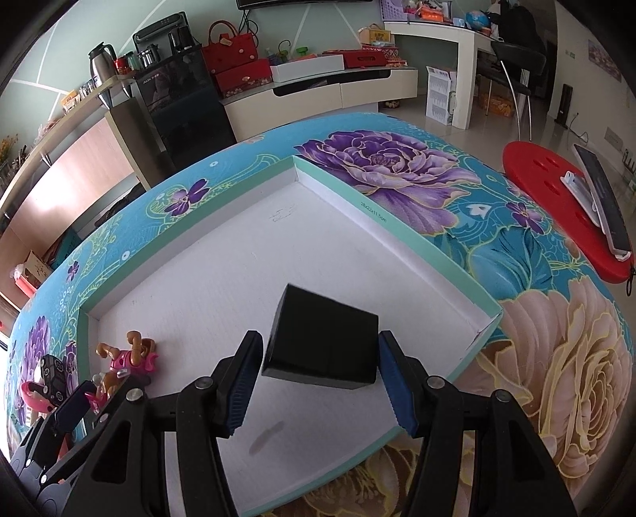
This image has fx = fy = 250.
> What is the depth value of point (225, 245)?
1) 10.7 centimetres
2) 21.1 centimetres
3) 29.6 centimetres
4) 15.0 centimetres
2
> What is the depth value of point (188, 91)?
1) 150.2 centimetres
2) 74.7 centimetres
2
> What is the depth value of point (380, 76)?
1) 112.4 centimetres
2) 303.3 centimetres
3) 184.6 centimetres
1
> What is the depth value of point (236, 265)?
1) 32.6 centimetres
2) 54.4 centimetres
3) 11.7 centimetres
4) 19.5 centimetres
4
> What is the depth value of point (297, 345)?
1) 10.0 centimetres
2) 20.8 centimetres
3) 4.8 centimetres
1
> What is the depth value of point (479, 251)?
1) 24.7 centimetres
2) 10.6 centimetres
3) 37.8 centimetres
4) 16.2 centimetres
4
